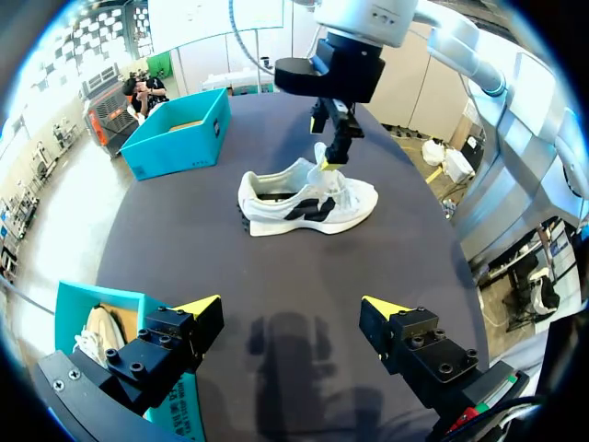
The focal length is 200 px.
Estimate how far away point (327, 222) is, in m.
0.37
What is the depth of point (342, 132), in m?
0.20
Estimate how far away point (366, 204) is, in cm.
37.6
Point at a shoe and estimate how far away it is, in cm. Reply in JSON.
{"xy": [308, 197], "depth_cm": 33.6}
